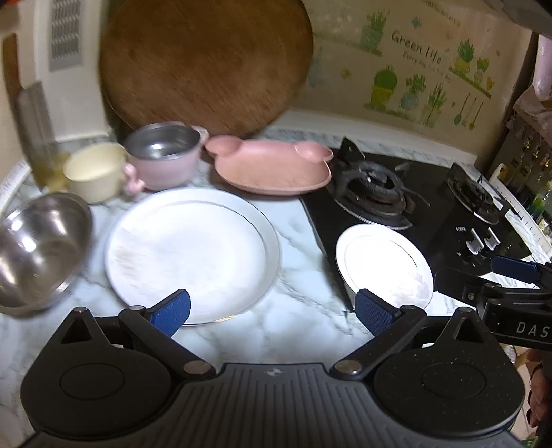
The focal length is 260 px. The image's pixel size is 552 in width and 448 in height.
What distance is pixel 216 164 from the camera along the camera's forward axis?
0.411 metres

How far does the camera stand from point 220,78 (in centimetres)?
39.2

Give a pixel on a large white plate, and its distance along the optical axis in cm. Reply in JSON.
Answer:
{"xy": [191, 255], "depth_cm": 30.3}

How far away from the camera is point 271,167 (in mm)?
472

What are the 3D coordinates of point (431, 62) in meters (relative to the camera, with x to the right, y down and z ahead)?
(0.464, -0.491, 0.536)

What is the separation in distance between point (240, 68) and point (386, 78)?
430 mm

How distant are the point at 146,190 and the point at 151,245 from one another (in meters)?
0.128

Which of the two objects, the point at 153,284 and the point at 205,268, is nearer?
the point at 153,284

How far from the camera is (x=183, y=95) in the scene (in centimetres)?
39.7

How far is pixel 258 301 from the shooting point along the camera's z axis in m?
0.259

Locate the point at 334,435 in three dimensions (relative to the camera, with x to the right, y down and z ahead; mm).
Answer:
(12, 40, 38)

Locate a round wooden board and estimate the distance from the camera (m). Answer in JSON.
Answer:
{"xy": [204, 62], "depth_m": 0.360}

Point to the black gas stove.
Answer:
(414,206)

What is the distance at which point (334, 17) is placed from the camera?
0.438 meters

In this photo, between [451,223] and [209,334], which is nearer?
[209,334]

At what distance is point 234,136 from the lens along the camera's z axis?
49.2 cm

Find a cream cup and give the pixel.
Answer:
(95, 172)

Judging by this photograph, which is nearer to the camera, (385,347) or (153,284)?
(385,347)

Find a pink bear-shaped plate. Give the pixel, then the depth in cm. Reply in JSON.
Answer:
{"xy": [273, 165], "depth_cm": 47.5}

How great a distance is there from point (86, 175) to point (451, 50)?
0.990 meters

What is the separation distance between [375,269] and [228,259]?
0.195 m

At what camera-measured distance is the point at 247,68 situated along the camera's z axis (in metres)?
0.391

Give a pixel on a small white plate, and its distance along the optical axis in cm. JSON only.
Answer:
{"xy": [385, 265], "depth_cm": 34.1}
